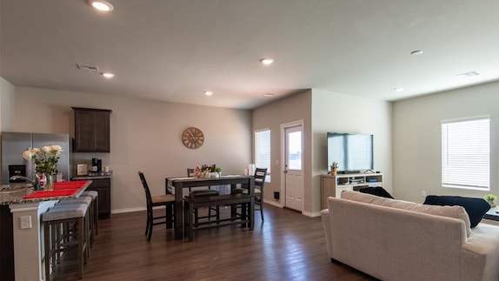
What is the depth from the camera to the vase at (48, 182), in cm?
309.8
